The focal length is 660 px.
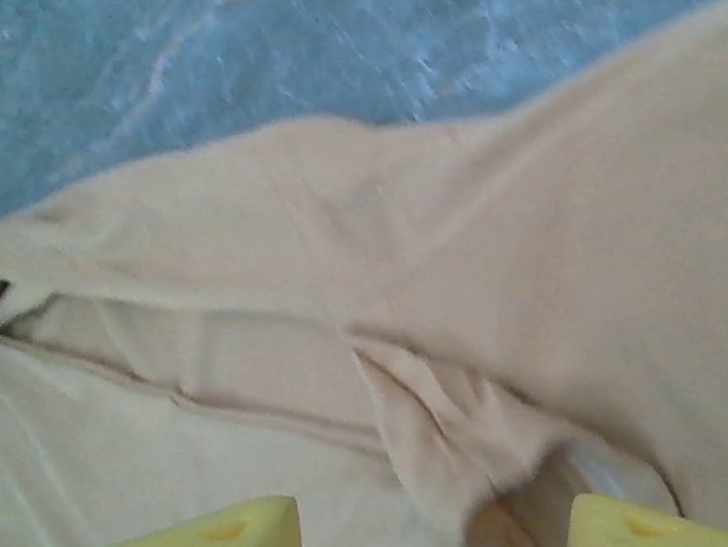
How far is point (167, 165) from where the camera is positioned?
30.9cm

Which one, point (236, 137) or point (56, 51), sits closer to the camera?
point (236, 137)

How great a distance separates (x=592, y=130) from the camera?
0.594 feet

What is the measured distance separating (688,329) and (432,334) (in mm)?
80

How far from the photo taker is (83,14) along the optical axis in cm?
37.0

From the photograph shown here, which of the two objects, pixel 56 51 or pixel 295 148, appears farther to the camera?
pixel 56 51

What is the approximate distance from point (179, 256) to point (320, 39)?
0.112m

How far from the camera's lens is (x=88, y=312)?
13.33 inches

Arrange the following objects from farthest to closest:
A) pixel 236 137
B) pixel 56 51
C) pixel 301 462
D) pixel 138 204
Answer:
pixel 56 51
pixel 138 204
pixel 236 137
pixel 301 462

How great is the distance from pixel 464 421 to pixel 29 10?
14.74 inches

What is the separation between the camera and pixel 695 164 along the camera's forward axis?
0.535 ft

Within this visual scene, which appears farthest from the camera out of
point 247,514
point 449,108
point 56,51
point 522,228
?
point 56,51

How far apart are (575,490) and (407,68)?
14.9 cm

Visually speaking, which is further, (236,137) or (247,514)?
(236,137)

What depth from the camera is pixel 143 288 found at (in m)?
0.306

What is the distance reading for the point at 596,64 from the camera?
18.7 centimetres

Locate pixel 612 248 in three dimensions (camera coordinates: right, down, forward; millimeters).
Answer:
(69, -7, 177)

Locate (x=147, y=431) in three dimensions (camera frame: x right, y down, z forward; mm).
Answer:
(-94, 69, 297)

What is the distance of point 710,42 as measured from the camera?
6.33 inches

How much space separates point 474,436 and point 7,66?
38.3cm

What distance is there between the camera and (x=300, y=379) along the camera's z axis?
0.245 meters

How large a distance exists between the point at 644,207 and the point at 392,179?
3.51 inches

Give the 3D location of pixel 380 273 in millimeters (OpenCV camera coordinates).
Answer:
(6, 0, 229)
